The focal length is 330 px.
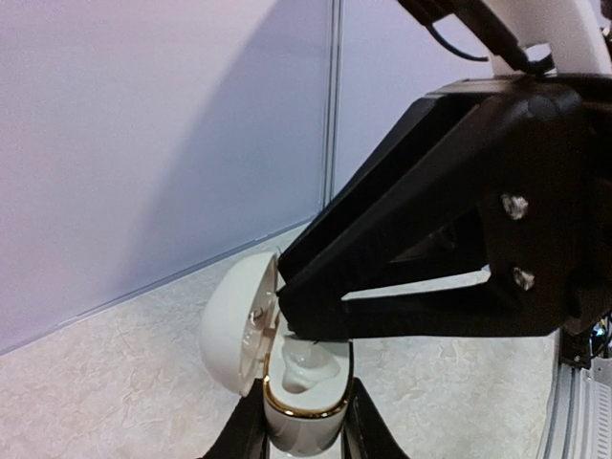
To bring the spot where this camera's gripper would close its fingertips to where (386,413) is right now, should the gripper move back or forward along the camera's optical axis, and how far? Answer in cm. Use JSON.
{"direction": "forward", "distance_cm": 27.6}

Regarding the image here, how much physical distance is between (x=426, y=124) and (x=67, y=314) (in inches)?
26.25

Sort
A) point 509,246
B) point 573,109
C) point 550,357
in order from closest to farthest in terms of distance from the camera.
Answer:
point 573,109 → point 509,246 → point 550,357

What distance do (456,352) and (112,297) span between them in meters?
0.649

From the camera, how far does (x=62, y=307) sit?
0.488 m

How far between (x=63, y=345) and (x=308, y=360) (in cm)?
56.1

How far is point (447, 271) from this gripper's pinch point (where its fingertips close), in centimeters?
6.6

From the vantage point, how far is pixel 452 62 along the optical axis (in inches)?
26.62

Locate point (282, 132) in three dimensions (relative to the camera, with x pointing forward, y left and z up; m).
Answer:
(0.823, 0.053, 0.240)

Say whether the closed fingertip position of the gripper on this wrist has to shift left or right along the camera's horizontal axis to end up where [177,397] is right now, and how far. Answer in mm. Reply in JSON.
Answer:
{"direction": "left", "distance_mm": 171}

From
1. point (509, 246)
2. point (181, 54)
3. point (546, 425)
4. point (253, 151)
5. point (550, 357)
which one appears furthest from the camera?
point (253, 151)

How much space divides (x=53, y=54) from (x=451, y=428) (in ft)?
2.615

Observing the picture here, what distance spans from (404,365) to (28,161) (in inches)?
26.57

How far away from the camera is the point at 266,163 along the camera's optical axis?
813 mm

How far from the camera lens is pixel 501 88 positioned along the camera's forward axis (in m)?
0.069

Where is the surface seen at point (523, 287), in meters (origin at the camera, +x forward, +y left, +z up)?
(0.069, -0.057, -0.016)

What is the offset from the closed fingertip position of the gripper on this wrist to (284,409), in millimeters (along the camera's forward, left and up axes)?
(-26, 5, 10)

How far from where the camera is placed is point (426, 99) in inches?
3.76

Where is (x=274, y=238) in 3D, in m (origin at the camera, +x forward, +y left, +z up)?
(0.852, 0.074, -0.036)

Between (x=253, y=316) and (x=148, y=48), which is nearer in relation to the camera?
(x=253, y=316)

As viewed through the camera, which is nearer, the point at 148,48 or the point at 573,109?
the point at 573,109

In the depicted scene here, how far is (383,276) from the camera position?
0.110 meters

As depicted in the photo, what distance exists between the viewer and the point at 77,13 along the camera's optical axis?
36.5 cm

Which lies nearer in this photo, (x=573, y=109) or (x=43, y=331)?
(x=573, y=109)

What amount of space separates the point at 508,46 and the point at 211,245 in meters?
0.741

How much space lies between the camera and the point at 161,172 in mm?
593

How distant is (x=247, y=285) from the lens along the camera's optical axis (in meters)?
0.083
